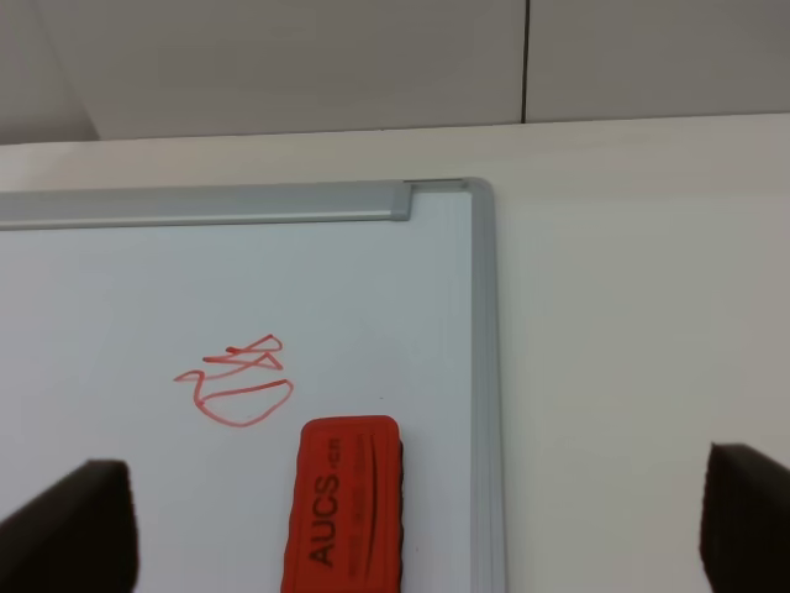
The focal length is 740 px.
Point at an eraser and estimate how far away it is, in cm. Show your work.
Position in the image: (340, 507)
Edges: (293, 504), (401, 504)
Apparent span = 401 - 293 = 108 px
Real span ≈ 5.7 cm
Distance from the camera = focal length × real span / apparent span = 740 × 5.7 / 108 = 39.1 cm
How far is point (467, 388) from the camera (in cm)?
46.2
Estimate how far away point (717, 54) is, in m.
0.61
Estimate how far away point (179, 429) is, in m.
0.46
